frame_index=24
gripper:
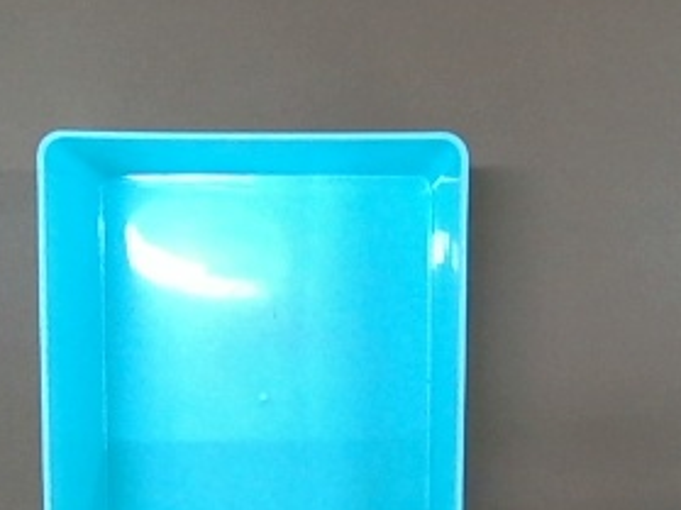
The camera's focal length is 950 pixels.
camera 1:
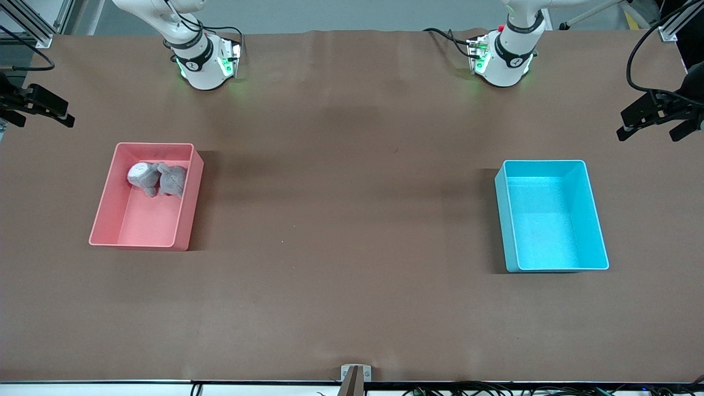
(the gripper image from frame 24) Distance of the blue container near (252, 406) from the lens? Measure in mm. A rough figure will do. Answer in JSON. {"result_mm": 635}
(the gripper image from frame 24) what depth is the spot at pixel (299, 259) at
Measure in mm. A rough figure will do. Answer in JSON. {"result_mm": 640}
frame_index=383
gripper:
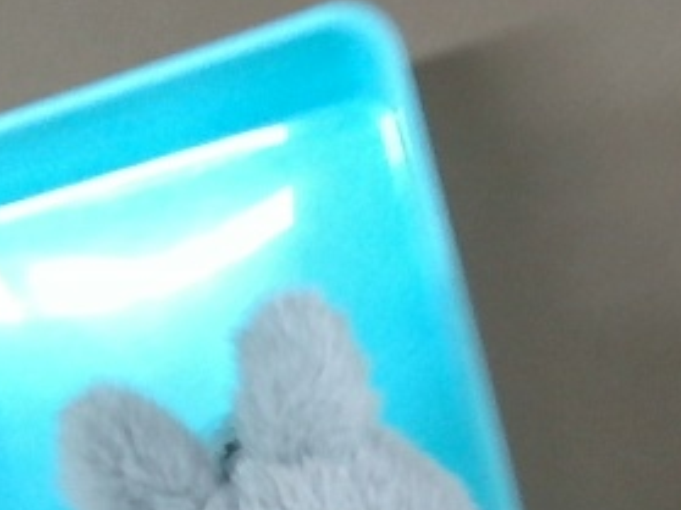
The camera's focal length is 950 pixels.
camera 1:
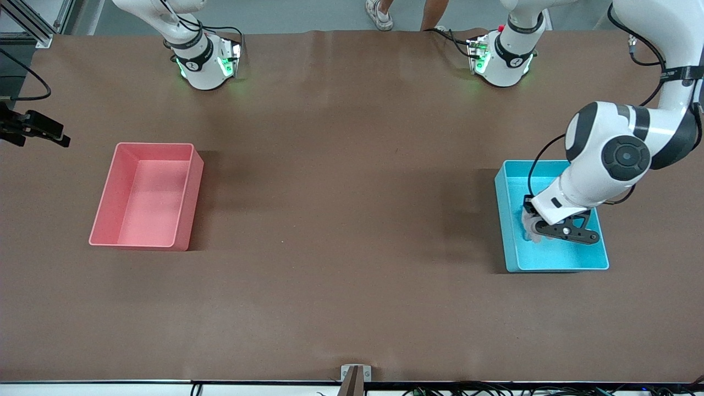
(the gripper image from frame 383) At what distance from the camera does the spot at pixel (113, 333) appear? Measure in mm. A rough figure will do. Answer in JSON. {"result_mm": 339}
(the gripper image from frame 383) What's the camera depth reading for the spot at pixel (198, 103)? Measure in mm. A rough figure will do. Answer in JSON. {"result_mm": 272}
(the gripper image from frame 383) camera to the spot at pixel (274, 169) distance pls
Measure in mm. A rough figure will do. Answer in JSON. {"result_mm": 328}
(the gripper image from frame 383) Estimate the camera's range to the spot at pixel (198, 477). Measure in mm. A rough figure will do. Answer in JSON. {"result_mm": 133}
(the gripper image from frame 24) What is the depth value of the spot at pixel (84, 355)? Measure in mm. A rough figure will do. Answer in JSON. {"result_mm": 600}
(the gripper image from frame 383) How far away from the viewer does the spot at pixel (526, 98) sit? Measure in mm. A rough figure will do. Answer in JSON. {"result_mm": 317}
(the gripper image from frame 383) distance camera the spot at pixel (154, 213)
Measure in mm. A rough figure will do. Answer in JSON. {"result_mm": 334}
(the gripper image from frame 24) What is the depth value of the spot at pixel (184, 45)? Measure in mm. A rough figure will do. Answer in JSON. {"result_mm": 648}
